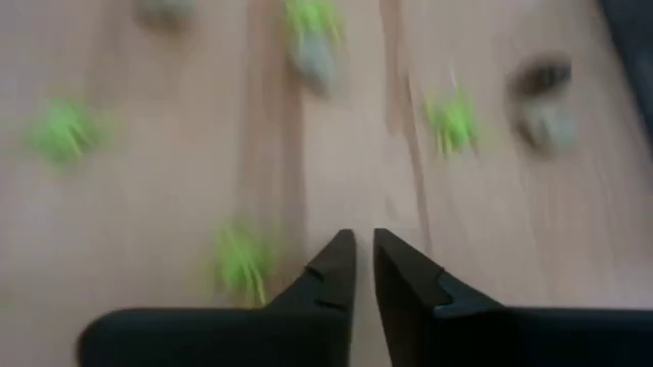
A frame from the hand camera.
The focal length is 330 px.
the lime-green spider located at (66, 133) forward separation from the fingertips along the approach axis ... 1.4 cm.
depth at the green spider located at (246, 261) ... 11.2 cm.
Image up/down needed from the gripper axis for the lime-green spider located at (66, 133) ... Up.
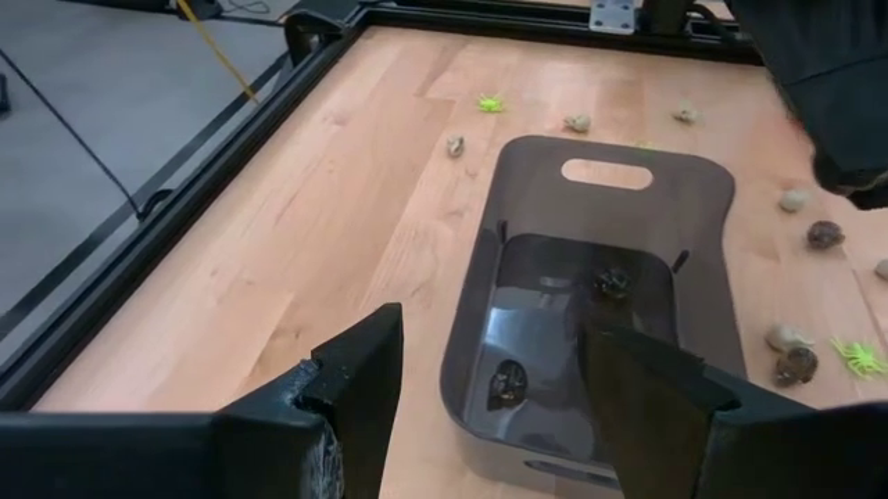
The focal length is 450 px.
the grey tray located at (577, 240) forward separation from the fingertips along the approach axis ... 22.6 cm.
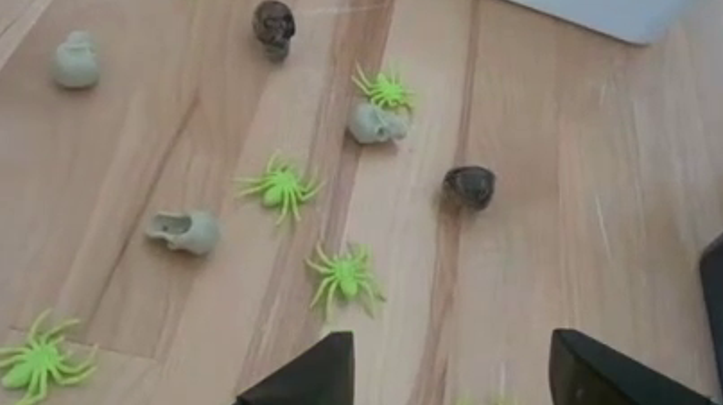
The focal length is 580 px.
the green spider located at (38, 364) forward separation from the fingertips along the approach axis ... 5.4 cm.
